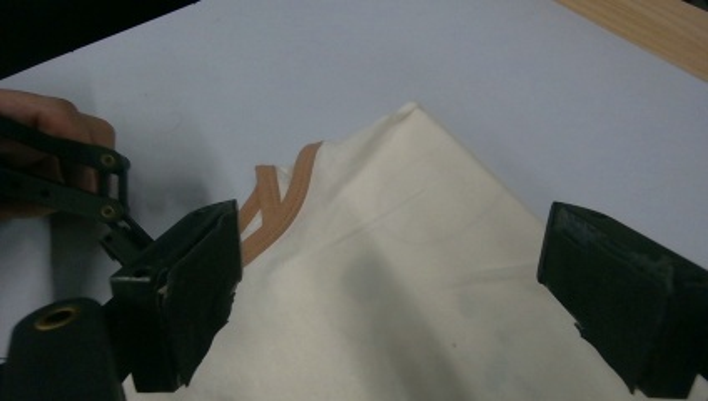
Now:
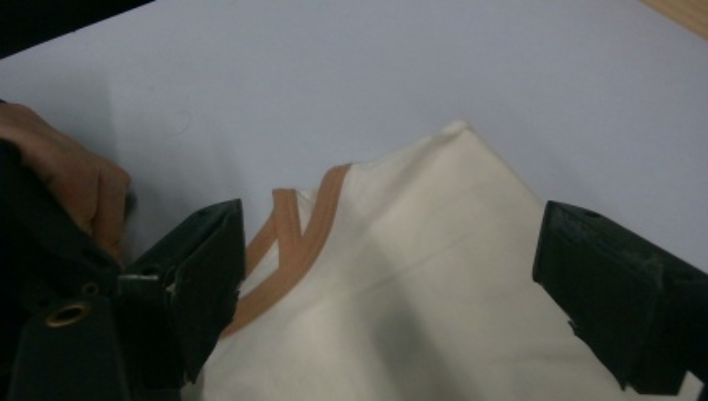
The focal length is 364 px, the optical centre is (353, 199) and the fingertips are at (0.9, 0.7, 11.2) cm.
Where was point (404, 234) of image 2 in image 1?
[369, 195]
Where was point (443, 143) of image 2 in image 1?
[399, 121]
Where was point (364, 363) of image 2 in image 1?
[336, 298]
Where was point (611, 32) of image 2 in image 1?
[540, 29]
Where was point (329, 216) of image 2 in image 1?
[305, 184]
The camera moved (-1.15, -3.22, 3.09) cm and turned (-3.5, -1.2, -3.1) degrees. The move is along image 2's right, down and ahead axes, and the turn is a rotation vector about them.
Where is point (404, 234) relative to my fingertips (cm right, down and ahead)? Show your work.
In image 1: (369, 195)
Lens distortion: small
With the camera's turn undone = (369, 195) rotated by (3.5, 1.2, 3.1) degrees = (377, 174)
Disparity in y = 174 - 234 = -60 px
Pixels from centre = 174 - 199 = -25 px
Depth = (focal length * move down - pixels from centre * move ahead) / disparity = (364 * (-3.22) - (-25) * 3.09) / (-60) = (-1172.08 - (-77.25)) / (-60) = -1094.83 / (-60) = 18.2 cm
Right of the camera = (x - centre x) * depth / focal length = (404 - 353) * 18.2 / 364 = 2.5 cm
Down from the camera = (y - centre y) * depth / focal length = (234 - 199) * 18.2 / 364 = 1.8 cm
From the fingertips = (right, down, depth) - fingertips = (2.5, 1.8, 18.2) - (0.9, 0.7, 11.2) = (1.6, 1.1, 7.0) cm
If I closed now, would that point be between the fingertips? no
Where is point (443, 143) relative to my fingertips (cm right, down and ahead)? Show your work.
In image 1: (399, 121)
Lens distortion: small
With the camera's turn undone = (399, 121) rotated by (3.5, 1.2, 3.1) degrees = (412, 100)
Disparity in y = 100 - 143 = -43 px
Pixels from centre = 100 - 199 = -99 px
Depth = (focal length * move down - pixels from centre * move ahead) / disparity = (364 * (-3.22) - (-99) * 3.09) / (-43) = (-1172.08 - (-305.91)) / (-43) = -866.17 / (-43) = 20.1 cm
Right of the camera = (x - centre x) * depth / focal length = (443 - 353) * 20.1 / 364 = 5.0 cm
Down from the camera = (y - centre y) * depth / focal length = (143 - 199) * 20.1 / 364 = -3.1 cm
From the fingertips = (right, down, depth) - fingertips = (5.0, -3.1, 20.1) - (0.9, 0.7, 11.2) = (4.1, -3.8, 8.9) cm
If I closed now, would that point be between the fingertips? no
